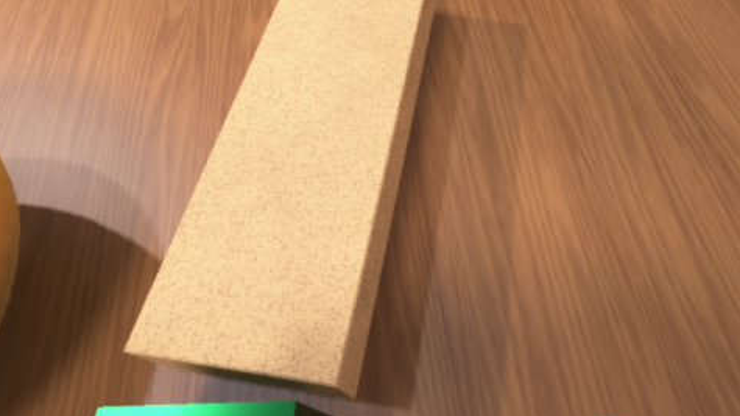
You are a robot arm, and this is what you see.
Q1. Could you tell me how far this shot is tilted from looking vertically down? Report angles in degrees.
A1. 28

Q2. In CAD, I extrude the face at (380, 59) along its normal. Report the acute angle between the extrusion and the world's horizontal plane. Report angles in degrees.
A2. 90

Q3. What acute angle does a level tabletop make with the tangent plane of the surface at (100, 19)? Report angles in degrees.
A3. 0

